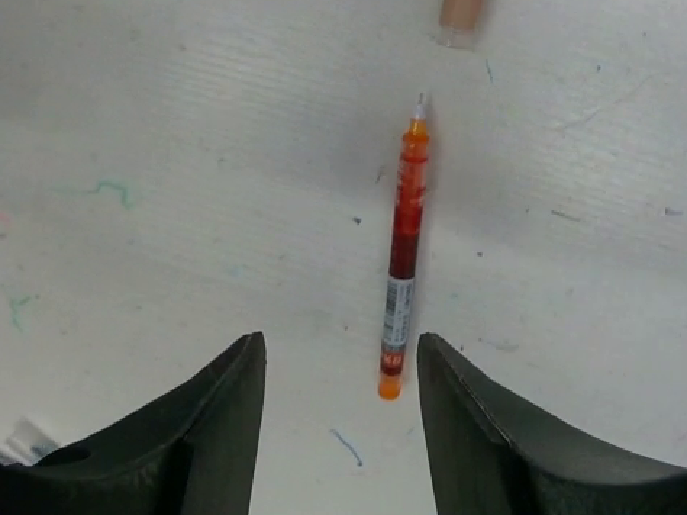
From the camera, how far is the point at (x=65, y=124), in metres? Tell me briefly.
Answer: The distance between the lens and the point at (x=65, y=124) is 0.212 m.
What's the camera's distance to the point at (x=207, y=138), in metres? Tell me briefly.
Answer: The depth of the point at (x=207, y=138) is 0.203 m.
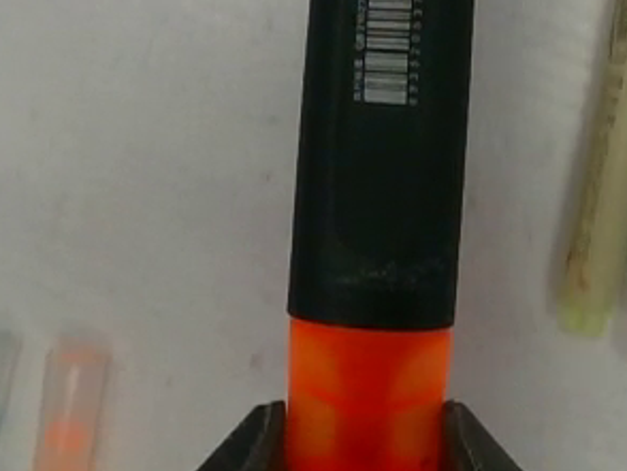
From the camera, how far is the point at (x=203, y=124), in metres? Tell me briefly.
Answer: The distance between the lens and the point at (x=203, y=124) is 0.179 m.
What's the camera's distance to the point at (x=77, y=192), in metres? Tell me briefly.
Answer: The depth of the point at (x=77, y=192) is 0.187 m.
